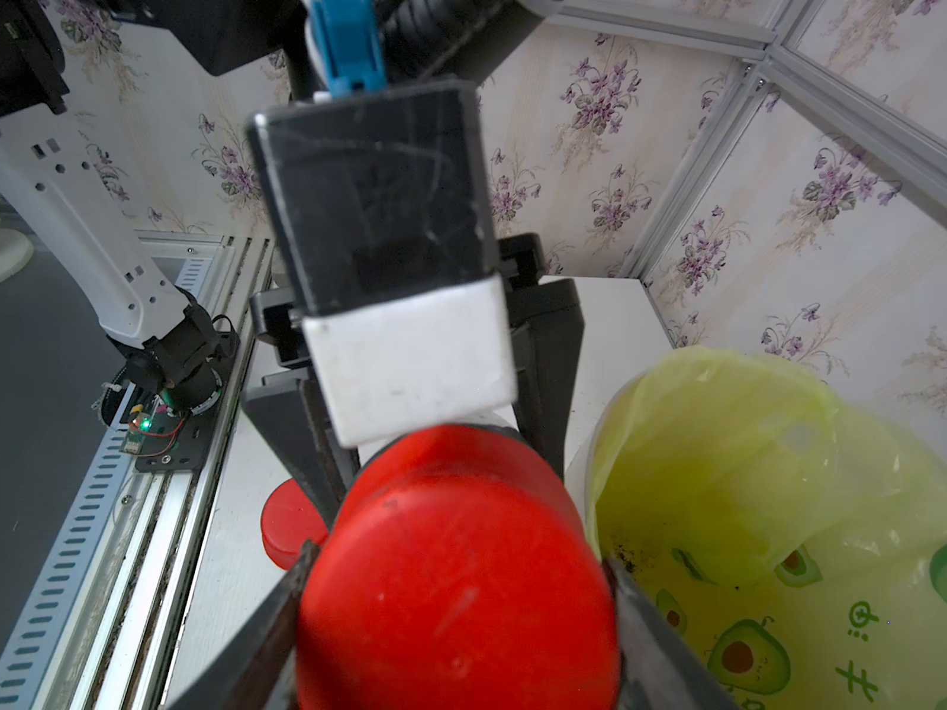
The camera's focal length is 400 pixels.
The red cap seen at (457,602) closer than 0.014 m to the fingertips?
Nope
